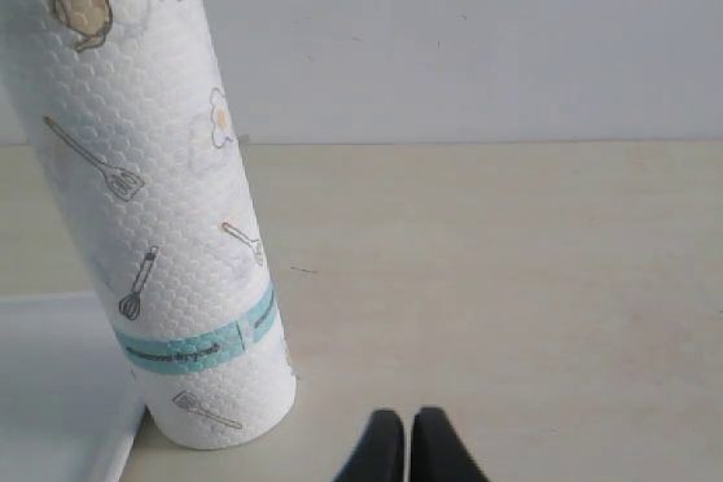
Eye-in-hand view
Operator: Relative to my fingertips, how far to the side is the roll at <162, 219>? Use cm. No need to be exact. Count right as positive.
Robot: -10
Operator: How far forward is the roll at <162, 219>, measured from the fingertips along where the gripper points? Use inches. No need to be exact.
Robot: 6
